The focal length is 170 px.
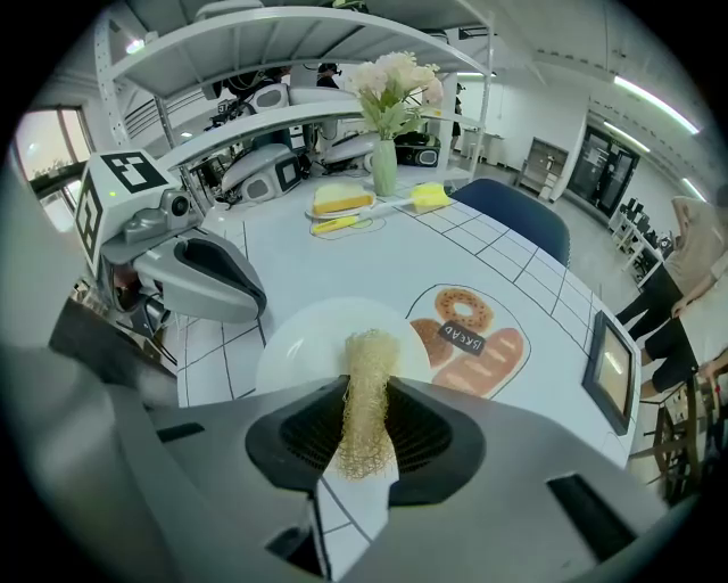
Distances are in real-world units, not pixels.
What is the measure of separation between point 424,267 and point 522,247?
21.4cm

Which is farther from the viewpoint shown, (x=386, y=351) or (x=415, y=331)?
(x=415, y=331)

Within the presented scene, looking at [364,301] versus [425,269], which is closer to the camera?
[364,301]

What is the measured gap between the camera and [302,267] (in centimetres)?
23.6

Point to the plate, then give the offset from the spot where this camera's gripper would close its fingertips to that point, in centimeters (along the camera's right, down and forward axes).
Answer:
(302, 341), offset (-5.9, -0.7, 5.3)

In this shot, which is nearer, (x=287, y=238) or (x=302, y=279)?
(x=302, y=279)

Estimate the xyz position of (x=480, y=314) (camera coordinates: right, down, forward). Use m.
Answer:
(0.126, 0.023, 0.174)

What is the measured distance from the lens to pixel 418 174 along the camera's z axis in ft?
3.168

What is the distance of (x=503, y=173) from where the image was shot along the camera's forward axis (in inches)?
114.25

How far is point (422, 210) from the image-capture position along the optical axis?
0.315m

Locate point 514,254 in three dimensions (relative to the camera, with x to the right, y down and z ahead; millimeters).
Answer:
(247, -67, 237)

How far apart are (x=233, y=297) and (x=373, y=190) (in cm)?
40.6

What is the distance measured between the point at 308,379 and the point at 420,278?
169mm

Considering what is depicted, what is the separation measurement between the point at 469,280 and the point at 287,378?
0.235m

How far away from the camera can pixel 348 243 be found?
0.266 metres

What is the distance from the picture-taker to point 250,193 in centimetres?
66.6

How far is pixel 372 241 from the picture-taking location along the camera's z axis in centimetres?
26.5

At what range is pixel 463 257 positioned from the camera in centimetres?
23.4

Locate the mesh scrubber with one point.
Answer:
(370, 383)
